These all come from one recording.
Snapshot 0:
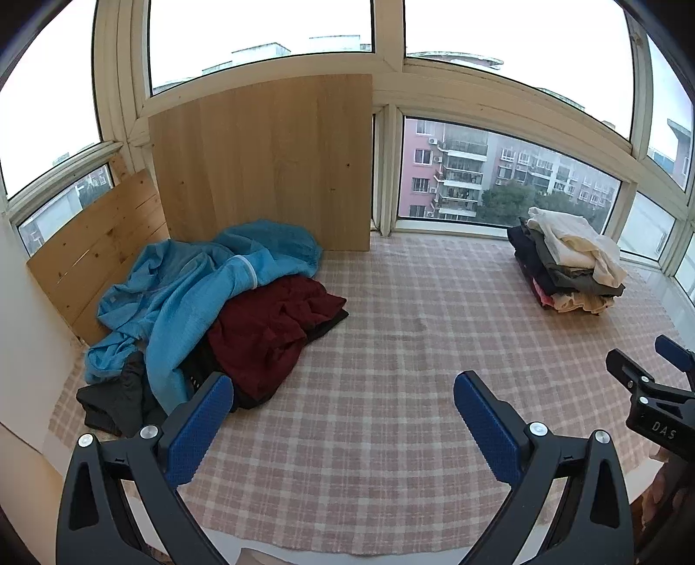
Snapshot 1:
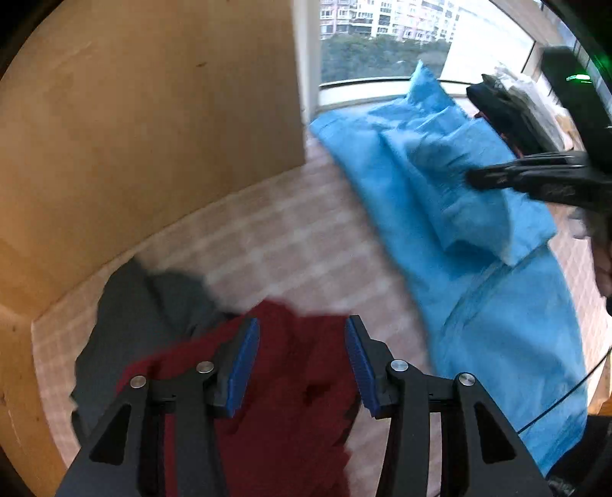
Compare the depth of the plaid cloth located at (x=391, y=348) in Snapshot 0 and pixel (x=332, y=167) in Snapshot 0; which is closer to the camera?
the plaid cloth located at (x=391, y=348) in Snapshot 0
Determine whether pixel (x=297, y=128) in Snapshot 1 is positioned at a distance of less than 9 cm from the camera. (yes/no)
no
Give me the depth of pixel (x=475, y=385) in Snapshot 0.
roughly 9.3 cm
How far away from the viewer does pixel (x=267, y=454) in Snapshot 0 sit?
roughly 29.4 cm
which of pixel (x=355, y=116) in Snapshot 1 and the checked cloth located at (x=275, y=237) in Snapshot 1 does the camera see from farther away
pixel (x=355, y=116) in Snapshot 1
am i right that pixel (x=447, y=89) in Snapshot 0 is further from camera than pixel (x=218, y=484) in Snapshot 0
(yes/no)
yes
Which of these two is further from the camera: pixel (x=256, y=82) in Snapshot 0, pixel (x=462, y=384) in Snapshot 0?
pixel (x=256, y=82) in Snapshot 0
